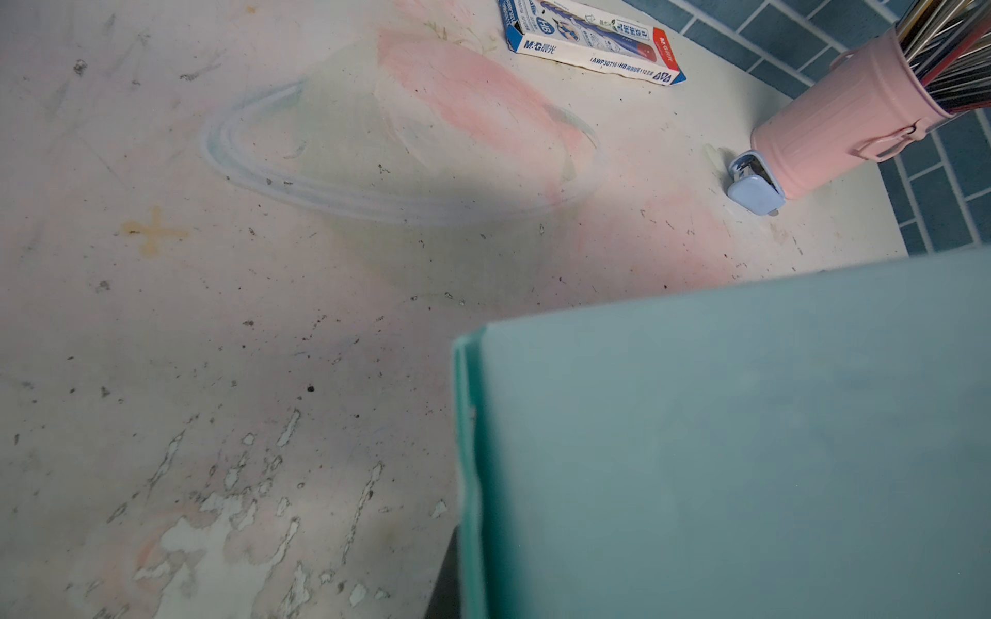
**how far left or right do the fingers have to go to be in line with the box located at (562, 31)**
Right 2.9 inches.

**Is the target, the small blue sharpener, left or right of where the fingers are?**
Right.

**Project the fingertip-to-small blue sharpener vector onto the approach axis: how long is it?**
~11.9 inches.

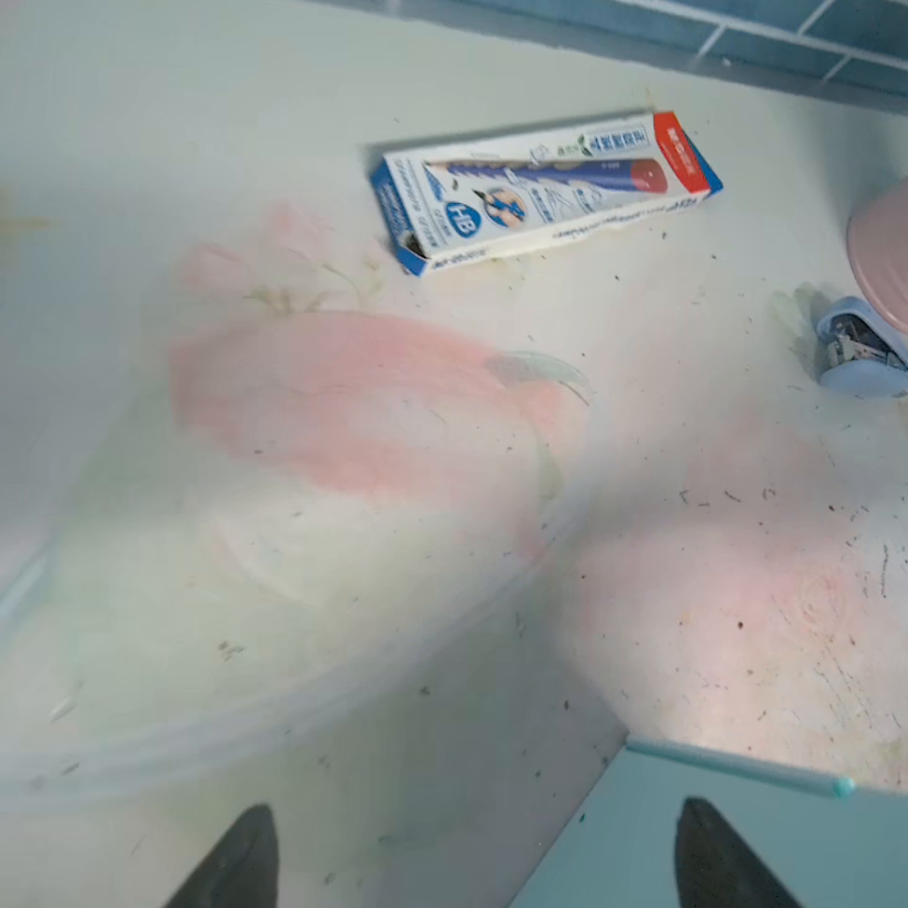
**how far left or right do the fingers have to go to be in line with the small blue sharpener**
Right 8.9 inches.

**Is the target, the box located at (511, 194), left or right of where the fingers are?**
Right.

**Project the fingertip-to-small blue sharpener vector onto the approach axis: how long is it?**
~10.7 inches.

